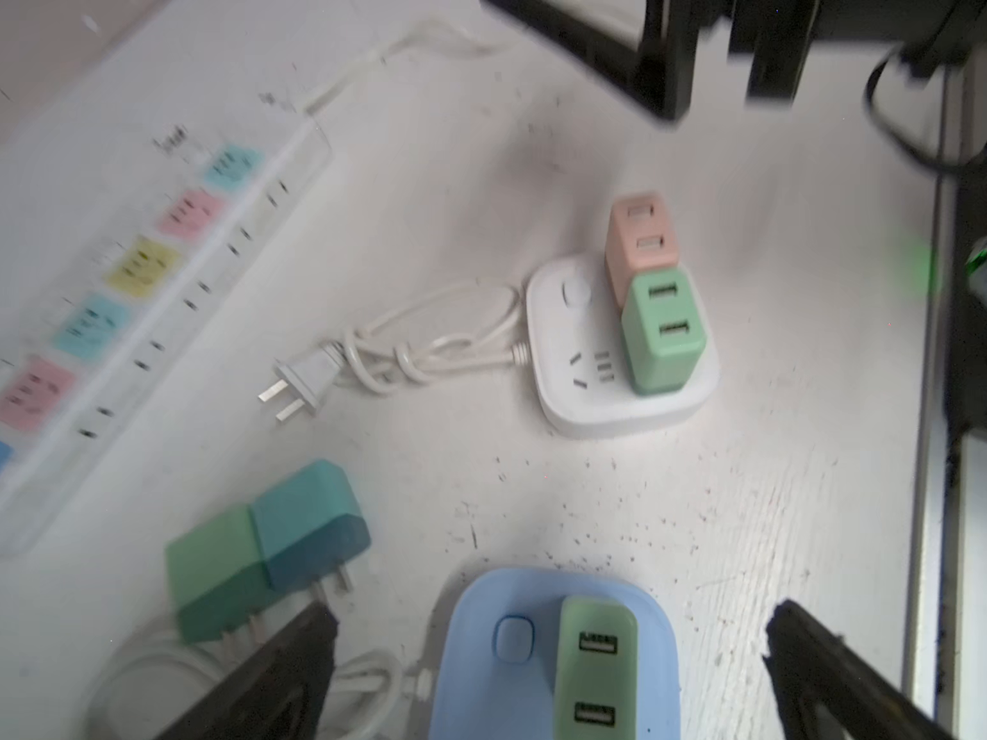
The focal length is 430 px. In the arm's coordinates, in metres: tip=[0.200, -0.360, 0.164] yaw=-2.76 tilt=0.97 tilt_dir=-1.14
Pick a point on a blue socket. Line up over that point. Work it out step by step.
Blue socket: pixel (463, 699)
Going straight down, the gripper lands at: (556, 626)
Gap right in the picture ≈ -0.040 m
Gap up in the picture ≈ -0.024 m
Picture right, in the arm's axes = (cos(yaw), sin(yaw)) = (cos(-2.76), sin(-2.76)) = (-0.928, -0.372)
Picture up, in the arm's axes = (-sin(yaw), cos(yaw)) = (0.372, -0.928)
Move = gap right × picture right + gap up × picture up = -0.040 × (-0.928, -0.372) + (-0.024) × (0.372, -0.928) = (0.028, 0.037) m
Goal = tip + move = (0.200, -0.360) + (0.028, 0.037) = (0.228, -0.323) m
Distance to move = √(0.028² + 0.037²) = 0.046 m
Lined up to begin with (within 0.02 m)? 0.046 ≥ 0.02, so no
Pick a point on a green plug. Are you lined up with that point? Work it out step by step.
Green plug: pixel (593, 680)
Going straight down, the gripper lands at: (556, 626)
Gap right in the picture ≈ 0.012 m
Gap up in the picture ≈ -0.013 m
Picture right, in the arm's axes = (cos(yaw), sin(yaw)) = (cos(-2.76), sin(-2.76)) = (-0.928, -0.372)
Picture up, in the arm's axes = (-sin(yaw), cos(yaw)) = (0.372, -0.928)
Move = gap right × picture right + gap up × picture up = 0.012 × (-0.928, -0.372) + (-0.013) × (0.372, -0.928) = (-0.016, 0.008) m
Goal = tip + move = (0.200, -0.360) + (-0.016, 0.008) = (0.184, -0.352) m
Distance to move = √((-0.016)² + 0.008²) = 0.018 m
Lined up (within 0.02 m)? 0.018 < 0.02, so yes
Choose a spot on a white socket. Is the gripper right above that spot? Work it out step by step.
White socket: pixel (577, 393)
Going straight down, the gripper lands at: (556, 626)
Gap right in the picture ≈ 0.011 m
Gap up in the picture ≈ 0.099 m
Picture right, in the arm's axes = (cos(yaw), sin(yaw)) = (cos(-2.76), sin(-2.76)) = (-0.928, -0.372)
Picture up, in the arm's axes = (-sin(yaw), cos(yaw)) = (0.372, -0.928)
Move = gap right × picture right + gap up × picture up = 0.011 × (-0.928, -0.372) + 0.099 × (0.372, -0.928) = (0.027, -0.096) m
Goal = tip + move = (0.200, -0.360) + (0.027, -0.096) = (0.227, -0.456) m
Distance to move = √(0.027² + (-0.096)²) = 0.100 m
Lined up (within 0.02 m)? 0.100 ≥ 0.02, so no
